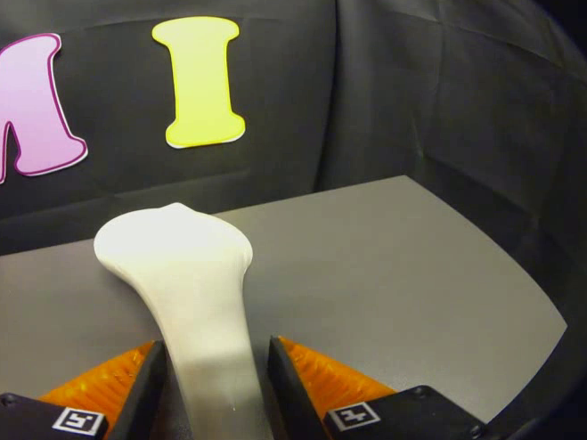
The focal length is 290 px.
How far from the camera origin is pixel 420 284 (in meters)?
0.219

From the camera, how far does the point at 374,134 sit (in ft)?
2.402

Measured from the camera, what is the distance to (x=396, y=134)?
27.31 inches

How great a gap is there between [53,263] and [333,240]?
0.248 meters

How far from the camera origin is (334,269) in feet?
0.733

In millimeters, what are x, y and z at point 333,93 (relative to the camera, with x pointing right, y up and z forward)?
(130, 389, 731)

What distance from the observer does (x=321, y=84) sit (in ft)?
2.267

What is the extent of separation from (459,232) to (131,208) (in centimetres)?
62.8

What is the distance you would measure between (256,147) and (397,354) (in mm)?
629

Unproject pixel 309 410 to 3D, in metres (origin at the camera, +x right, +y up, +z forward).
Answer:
(0.012, -0.077, 0.084)

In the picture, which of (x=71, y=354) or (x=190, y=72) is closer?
(x=71, y=354)

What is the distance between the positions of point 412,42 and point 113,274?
0.775 m

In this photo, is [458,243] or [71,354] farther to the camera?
[458,243]

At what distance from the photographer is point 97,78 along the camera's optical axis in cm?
39.2

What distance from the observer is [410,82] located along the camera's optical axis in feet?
1.960

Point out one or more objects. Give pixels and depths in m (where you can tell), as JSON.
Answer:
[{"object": "white garment steamer", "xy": [194, 291]}, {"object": "grey desk", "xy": [403, 282], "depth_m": 0.218}]

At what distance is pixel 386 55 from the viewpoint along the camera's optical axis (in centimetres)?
59.3

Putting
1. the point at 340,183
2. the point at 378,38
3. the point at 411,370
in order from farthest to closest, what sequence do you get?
1. the point at 340,183
2. the point at 378,38
3. the point at 411,370
